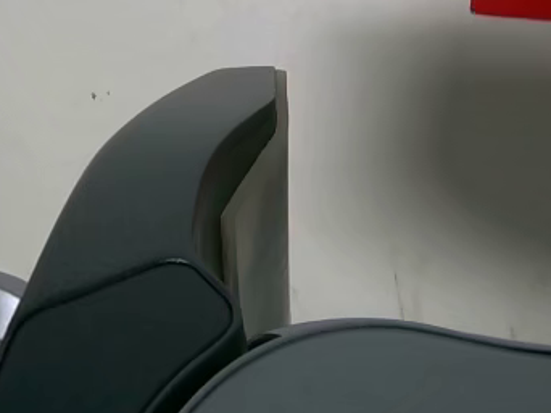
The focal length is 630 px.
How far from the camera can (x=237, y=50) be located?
0.770 ft

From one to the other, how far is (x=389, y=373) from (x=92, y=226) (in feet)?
0.142

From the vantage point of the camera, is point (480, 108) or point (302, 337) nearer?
point (302, 337)

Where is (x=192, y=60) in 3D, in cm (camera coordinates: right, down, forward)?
(-3.3, -5.7, 24.3)

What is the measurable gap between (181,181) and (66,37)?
194 millimetres

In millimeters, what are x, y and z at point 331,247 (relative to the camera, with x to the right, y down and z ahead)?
(24, 17, 273)

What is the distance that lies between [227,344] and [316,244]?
20.6 cm

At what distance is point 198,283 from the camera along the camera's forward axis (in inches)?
2.94

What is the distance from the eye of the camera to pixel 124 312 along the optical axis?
73 millimetres

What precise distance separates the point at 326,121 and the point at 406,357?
0.183 meters

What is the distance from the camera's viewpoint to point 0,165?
306 millimetres

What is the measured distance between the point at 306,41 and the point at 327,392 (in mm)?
181

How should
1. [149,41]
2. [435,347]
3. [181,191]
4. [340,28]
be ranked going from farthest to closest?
[149,41], [340,28], [181,191], [435,347]

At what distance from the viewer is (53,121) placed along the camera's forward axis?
281mm

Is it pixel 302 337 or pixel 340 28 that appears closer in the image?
pixel 302 337

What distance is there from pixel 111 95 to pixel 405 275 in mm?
145

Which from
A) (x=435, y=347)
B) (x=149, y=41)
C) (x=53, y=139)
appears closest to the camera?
(x=435, y=347)

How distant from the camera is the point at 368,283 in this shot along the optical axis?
0.910 feet

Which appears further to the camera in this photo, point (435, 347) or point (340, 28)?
point (340, 28)

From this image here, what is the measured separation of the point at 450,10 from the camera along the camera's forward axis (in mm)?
204

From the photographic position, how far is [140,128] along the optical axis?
0.323 ft

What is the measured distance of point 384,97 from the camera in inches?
8.97

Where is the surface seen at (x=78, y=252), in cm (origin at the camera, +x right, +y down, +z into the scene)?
(-2.5, 0.6, 8.0)
